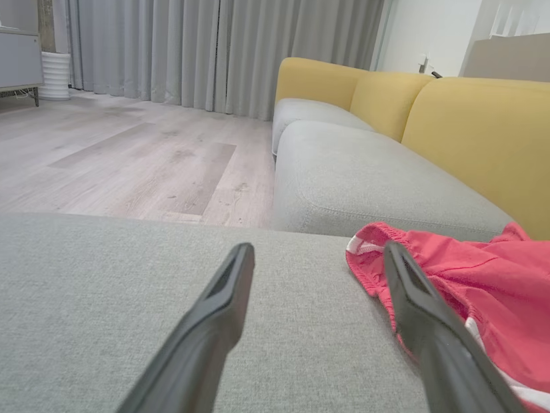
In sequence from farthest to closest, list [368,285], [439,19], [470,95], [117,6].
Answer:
[117,6], [439,19], [470,95], [368,285]

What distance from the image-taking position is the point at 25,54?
7.667 feet

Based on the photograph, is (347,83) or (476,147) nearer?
(476,147)

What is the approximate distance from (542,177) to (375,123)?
4.467 feet

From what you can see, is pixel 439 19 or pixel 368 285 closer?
pixel 368 285

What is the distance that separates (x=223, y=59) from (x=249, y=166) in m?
1.993

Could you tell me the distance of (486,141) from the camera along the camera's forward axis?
3.098 ft

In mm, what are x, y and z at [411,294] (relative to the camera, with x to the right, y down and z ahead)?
(35, 22, 78)

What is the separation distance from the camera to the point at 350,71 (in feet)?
8.952

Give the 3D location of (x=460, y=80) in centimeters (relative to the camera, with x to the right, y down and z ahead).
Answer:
(74.6, -51.2, 125.3)

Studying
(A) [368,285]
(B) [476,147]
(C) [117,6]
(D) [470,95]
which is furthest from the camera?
(C) [117,6]

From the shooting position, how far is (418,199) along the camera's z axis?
68.6 centimetres

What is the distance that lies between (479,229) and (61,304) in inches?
27.71

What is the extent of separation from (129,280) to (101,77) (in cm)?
383.3

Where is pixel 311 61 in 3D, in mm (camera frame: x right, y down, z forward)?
(316, -1252, 2859)

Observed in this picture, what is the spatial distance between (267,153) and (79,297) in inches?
81.90

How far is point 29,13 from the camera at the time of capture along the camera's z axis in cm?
273.5

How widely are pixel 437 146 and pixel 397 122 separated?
1.565 feet

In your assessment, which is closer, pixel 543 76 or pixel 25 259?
pixel 25 259

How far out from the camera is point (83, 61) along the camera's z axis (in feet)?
11.349

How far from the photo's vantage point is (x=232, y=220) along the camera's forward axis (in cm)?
126.6

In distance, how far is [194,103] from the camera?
3613mm

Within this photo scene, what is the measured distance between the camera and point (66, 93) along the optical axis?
2928mm
